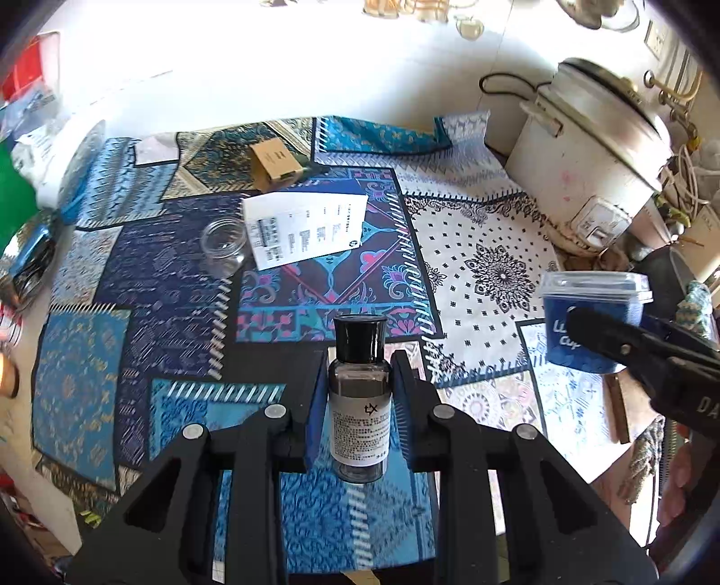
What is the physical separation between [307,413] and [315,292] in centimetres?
20.0

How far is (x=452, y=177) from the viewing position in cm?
41.3

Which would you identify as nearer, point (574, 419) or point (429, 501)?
point (429, 501)

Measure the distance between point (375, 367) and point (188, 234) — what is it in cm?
30.5

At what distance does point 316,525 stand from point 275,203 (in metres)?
0.276

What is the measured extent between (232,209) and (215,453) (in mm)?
324

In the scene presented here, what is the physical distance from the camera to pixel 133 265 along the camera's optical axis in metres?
0.257

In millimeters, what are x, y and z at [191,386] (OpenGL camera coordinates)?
(-152, -86, -204)

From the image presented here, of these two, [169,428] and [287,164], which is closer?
[169,428]

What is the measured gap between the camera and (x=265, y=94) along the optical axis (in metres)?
0.332

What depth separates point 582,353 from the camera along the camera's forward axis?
4.17 inches

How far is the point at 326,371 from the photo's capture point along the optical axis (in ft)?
0.363

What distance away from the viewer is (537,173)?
317 millimetres

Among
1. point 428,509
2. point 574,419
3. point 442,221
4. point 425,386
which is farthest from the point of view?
point 442,221

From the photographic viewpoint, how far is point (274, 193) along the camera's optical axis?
0.767ft

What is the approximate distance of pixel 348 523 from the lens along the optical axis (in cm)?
16.4

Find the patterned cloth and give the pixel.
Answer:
[134, 405]

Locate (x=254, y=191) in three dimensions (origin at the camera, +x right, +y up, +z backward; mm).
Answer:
(-146, 137, -342)

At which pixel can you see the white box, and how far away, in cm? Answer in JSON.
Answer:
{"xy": [311, 227], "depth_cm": 25.2}
